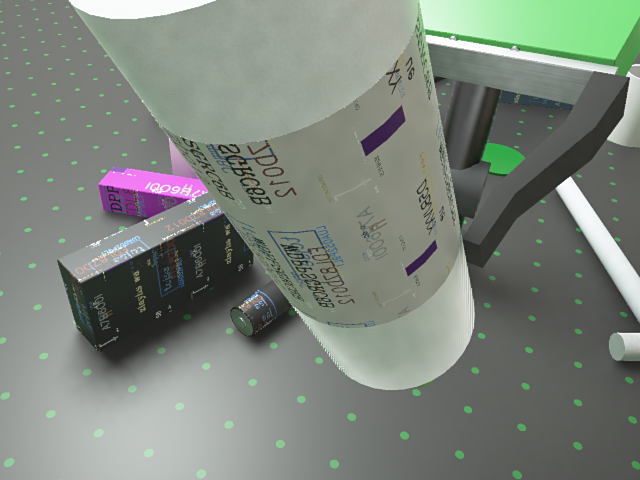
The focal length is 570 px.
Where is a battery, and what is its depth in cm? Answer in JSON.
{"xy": [259, 309], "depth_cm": 53.9}
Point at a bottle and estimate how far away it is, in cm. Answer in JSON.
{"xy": [316, 161], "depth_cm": 15.8}
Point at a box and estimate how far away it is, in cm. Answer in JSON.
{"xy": [151, 269], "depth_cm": 52.1}
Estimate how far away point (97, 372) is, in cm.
50.8
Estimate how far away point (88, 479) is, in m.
0.432
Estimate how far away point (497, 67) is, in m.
0.296
